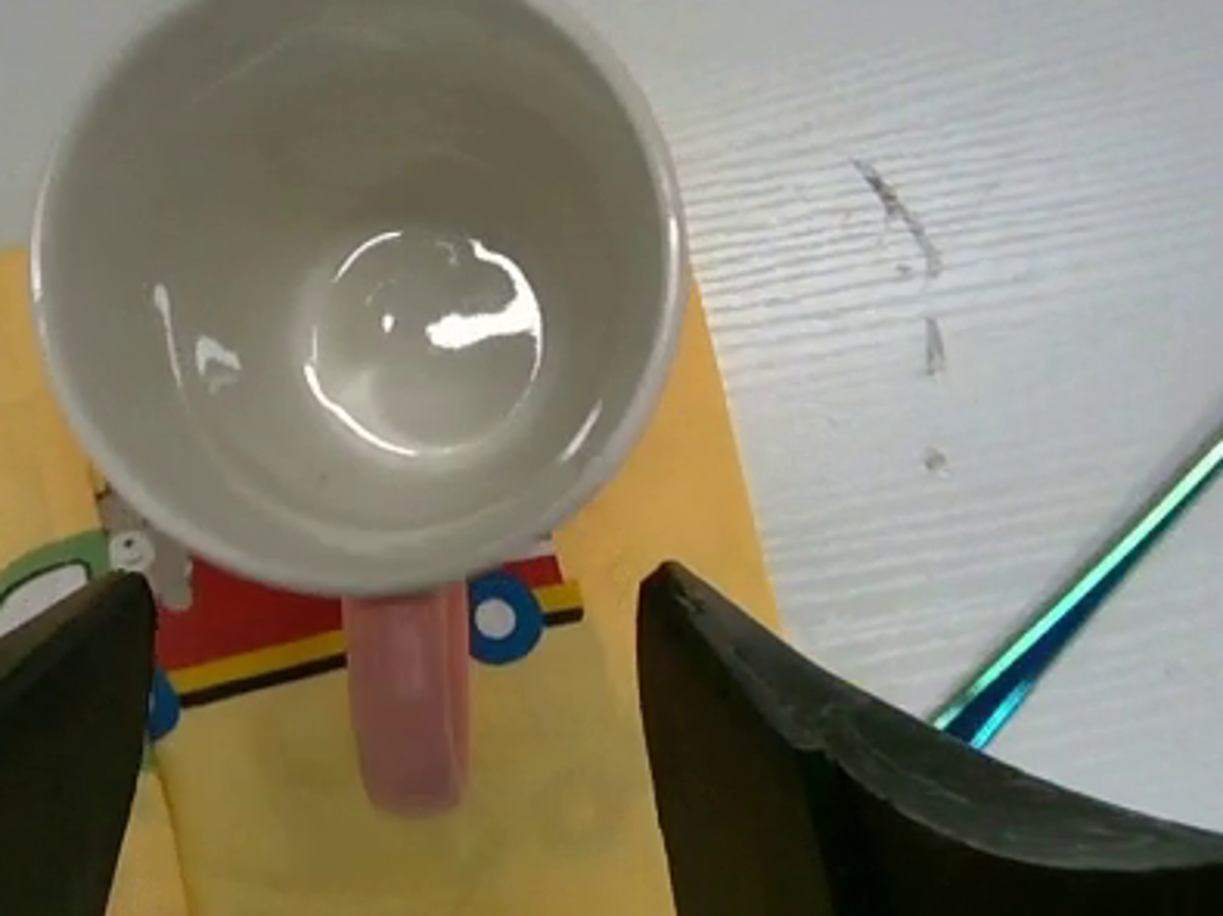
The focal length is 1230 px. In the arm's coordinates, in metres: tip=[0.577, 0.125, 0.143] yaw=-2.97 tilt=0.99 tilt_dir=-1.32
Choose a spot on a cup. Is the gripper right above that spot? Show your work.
Cup: at (336, 237)
Where the gripper would land: (391, 599)
Offset right in the picture ≈ -0.011 m
Offset up in the picture ≈ 0.051 m
Picture right, in the arm's axes = (cos(yaw), sin(yaw)) = (cos(-2.97), sin(-2.97)) = (-0.985, -0.171)
Picture up, in the arm's axes = (-sin(yaw), cos(yaw)) = (0.171, -0.985)
Move = offset right × picture right + offset up × picture up = -0.011 × (-0.985, -0.171) + 0.051 × (0.171, -0.985) = (0.020, -0.048) m
Goal = tip + move = (0.577, 0.125) + (0.020, -0.048) = (0.597, 0.077) m
Distance to move = √(0.020² + (-0.048)²) = 0.052 m
Lined up (within 0.02 m)? 0.052 ≥ 0.02, so no
